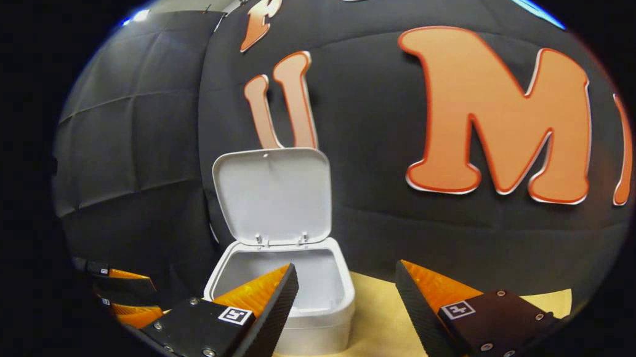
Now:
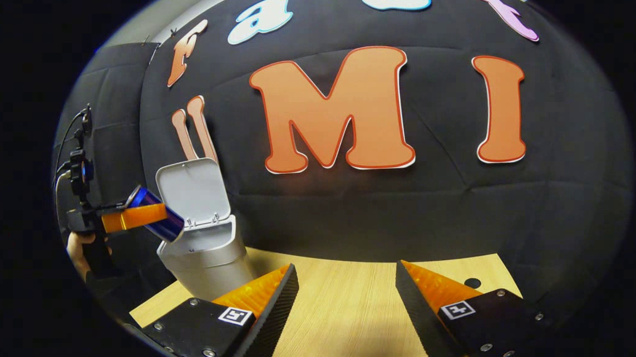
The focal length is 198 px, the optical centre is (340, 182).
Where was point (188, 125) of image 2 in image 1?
[271, 98]
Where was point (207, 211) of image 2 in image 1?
[292, 228]
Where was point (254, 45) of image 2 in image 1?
[388, 4]
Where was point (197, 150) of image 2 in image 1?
[282, 135]
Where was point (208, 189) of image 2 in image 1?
[301, 195]
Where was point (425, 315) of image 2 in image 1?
on the gripper
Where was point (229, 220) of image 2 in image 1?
[325, 246]
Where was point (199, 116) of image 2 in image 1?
[297, 82]
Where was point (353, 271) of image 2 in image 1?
hidden
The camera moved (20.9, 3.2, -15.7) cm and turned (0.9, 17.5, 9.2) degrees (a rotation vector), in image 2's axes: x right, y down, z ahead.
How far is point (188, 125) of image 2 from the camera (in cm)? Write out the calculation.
In image 1: (271, 98)
Lens distortion: too large to triangulate
Depth by eye ≈ 57.1 cm
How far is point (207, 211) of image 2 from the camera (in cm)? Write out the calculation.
In image 1: (292, 228)
Lens distortion: too large to triangulate
Depth by eye ≈ 51.4 cm
